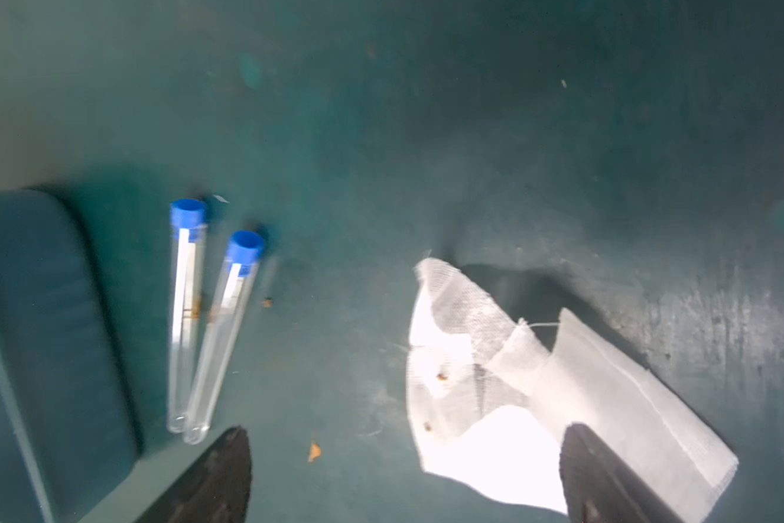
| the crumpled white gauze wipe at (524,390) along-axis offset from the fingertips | 50 mm |
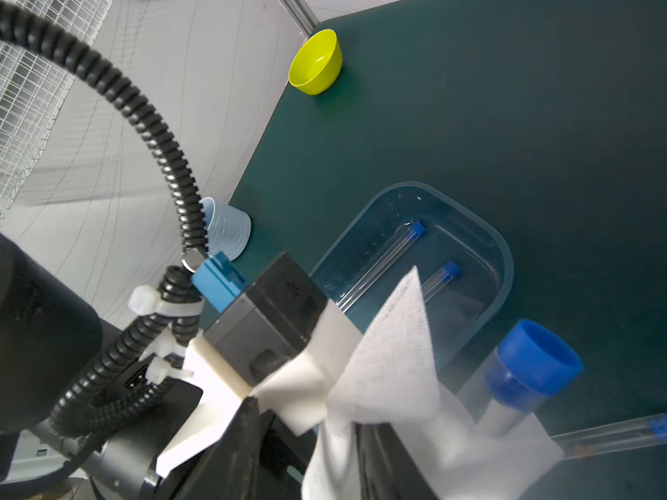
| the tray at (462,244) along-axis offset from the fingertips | 226 mm |
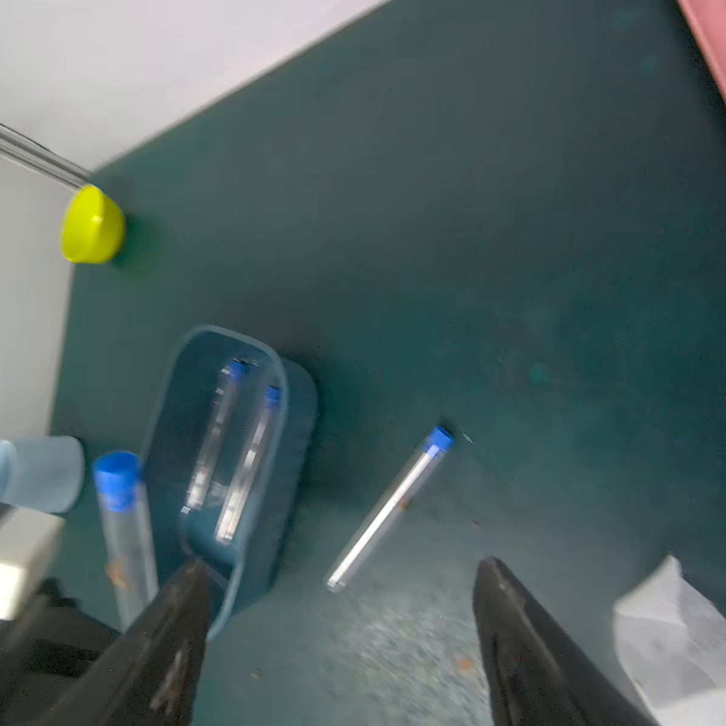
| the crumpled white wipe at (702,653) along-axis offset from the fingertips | 67 mm |
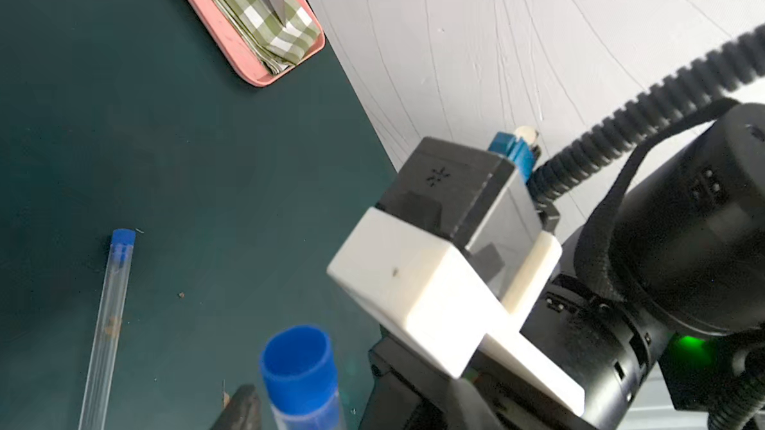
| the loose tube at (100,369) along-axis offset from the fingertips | 134 mm |
